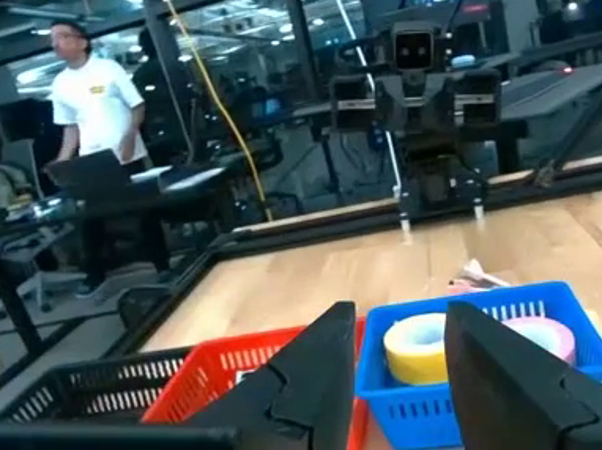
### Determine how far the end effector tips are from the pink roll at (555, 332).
26.1 cm

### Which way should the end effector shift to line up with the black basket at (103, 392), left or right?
left

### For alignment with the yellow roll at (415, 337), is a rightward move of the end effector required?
yep

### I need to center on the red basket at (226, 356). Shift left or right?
left

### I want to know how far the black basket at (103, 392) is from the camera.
45.6 cm

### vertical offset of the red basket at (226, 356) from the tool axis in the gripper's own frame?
down by 18.7 cm

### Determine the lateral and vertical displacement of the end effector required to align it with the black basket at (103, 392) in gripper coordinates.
left by 23.4 cm, then down by 23.4 cm

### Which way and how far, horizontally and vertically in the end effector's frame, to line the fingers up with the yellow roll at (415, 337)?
right by 3.5 cm, then down by 14.2 cm

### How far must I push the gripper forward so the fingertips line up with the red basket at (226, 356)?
27.2 cm

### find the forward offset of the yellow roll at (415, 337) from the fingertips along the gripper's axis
22.8 cm

